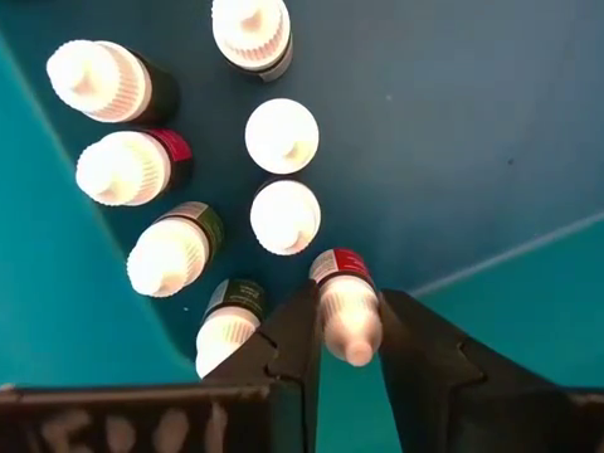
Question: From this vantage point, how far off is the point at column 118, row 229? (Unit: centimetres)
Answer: 13.5 cm.

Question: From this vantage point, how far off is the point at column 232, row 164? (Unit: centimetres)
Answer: 13.1 cm.

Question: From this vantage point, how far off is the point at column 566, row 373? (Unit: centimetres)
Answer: 9.3 cm.

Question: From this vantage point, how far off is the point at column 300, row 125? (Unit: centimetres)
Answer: 9.5 cm.

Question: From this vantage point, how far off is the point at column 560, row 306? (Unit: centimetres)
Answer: 11.3 cm.

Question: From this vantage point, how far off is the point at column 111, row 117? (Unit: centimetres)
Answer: 9.4 cm.

